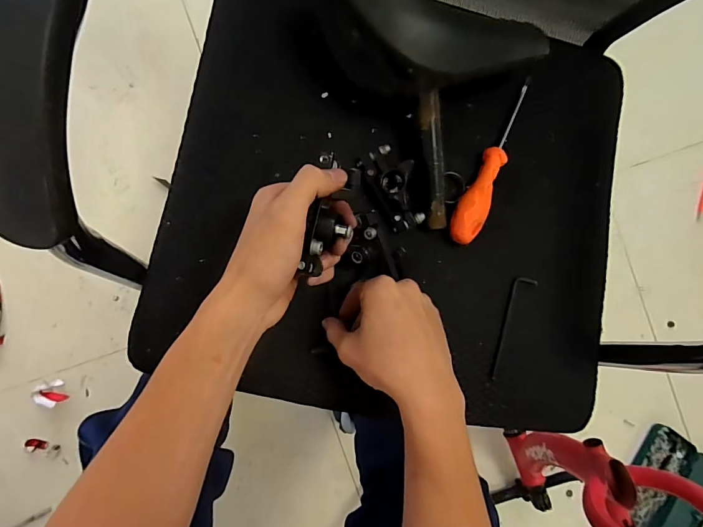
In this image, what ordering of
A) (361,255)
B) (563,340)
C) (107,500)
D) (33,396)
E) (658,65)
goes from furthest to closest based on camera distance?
(658,65) → (33,396) → (563,340) → (361,255) → (107,500)

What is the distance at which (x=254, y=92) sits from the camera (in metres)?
0.371

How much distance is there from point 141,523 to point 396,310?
0.209 m

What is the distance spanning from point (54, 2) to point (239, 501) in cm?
84.9

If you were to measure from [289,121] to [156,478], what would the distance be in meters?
0.306

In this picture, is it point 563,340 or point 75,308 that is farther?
point 75,308

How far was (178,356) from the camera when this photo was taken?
247 millimetres

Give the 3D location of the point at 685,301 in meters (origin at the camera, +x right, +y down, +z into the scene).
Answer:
(0.810, 0.093, 0.951)

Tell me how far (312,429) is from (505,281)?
2.019 ft

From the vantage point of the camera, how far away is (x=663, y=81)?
94.1 centimetres

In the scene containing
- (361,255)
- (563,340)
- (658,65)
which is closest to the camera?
(361,255)

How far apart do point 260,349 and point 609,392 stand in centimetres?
93.6

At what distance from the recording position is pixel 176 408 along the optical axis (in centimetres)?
24.2

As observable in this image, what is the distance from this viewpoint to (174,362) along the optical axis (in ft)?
0.810

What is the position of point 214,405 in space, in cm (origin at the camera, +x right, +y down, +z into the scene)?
(-9.0, 9.4, 25.8)

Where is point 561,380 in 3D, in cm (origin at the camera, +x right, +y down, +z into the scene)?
(21.5, 11.9, 40.1)

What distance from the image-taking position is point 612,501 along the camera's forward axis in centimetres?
50.1

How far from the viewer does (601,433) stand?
0.954 meters

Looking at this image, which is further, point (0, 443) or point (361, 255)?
point (0, 443)

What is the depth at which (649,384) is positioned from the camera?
3.089 ft

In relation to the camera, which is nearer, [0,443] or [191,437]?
[191,437]

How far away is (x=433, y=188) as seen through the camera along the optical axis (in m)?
0.380

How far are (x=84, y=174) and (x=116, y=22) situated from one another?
31.3 cm
